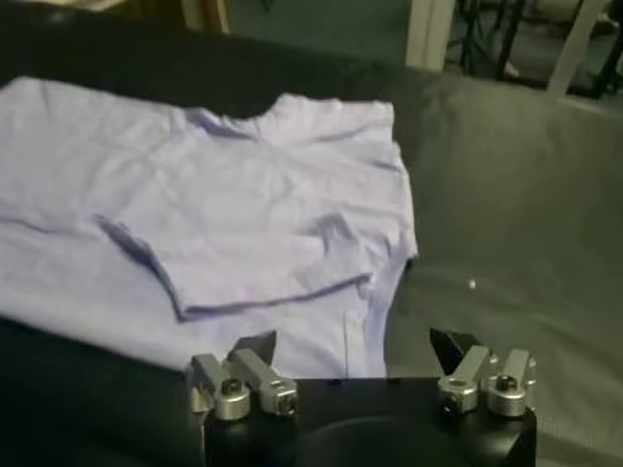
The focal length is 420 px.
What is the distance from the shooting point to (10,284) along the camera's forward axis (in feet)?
1.123

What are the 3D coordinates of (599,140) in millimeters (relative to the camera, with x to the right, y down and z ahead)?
(356, -115, 494)

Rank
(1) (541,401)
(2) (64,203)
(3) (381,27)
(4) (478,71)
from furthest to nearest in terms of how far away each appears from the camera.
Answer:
(3) (381,27) > (4) (478,71) > (2) (64,203) > (1) (541,401)

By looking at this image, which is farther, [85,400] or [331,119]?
[331,119]

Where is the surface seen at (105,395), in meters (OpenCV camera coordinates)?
(-0.139, 0.110, 0.288)

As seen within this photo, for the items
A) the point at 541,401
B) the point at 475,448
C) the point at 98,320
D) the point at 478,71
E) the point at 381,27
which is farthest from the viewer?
the point at 381,27

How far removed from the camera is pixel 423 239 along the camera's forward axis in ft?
1.260

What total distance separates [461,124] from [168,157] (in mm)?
355

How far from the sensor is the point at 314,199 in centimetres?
42.2

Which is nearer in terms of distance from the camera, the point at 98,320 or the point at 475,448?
the point at 475,448

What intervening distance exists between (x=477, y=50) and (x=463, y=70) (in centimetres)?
17.6

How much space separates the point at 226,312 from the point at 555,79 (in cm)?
149.8

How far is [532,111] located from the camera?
0.542 metres

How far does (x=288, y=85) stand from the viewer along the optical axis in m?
0.596

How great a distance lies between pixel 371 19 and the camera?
122.93 inches

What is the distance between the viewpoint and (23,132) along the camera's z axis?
0.505m

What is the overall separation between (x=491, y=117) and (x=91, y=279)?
1.605 feet

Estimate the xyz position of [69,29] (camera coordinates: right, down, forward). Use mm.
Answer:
(-411, -347, 736)

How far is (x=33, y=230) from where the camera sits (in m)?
0.387

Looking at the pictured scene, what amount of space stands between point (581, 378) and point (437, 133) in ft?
1.050

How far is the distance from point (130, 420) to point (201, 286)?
0.102 m

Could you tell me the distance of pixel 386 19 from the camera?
10.246ft

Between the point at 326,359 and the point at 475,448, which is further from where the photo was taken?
the point at 326,359
